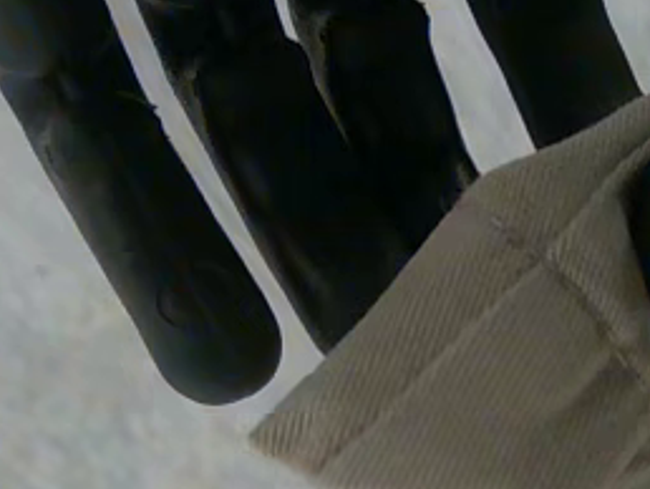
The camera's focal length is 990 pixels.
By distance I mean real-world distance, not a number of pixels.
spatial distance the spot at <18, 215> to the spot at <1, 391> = 122 mm
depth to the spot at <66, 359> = 726 mm
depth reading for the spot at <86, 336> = 731 mm
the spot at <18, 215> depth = 729 mm
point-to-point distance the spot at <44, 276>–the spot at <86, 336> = 50 mm
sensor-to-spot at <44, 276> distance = 729 mm
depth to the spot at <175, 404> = 739 mm
